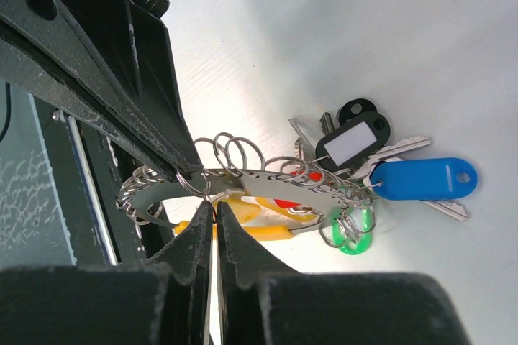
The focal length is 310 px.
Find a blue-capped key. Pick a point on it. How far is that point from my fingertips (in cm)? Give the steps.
Where the fingertips would meet: pixel (214, 208), depth ≈ 14.9 cm
Blue-capped key: pixel (441, 179), depth ≈ 15.8 cm
Forward = object depth − fingertip depth = 15.8 − 14.9 = 0.9 cm
Right of the fingertips ≈ 11.7 cm
Down from the fingertips ≈ -1.4 cm
Distance = √(forward² + right² + down²) = √(0.9² + 11.7² + (-1.4)²) = 11.8 cm
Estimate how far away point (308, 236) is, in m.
0.209
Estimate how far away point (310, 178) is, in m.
0.155
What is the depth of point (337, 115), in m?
0.194
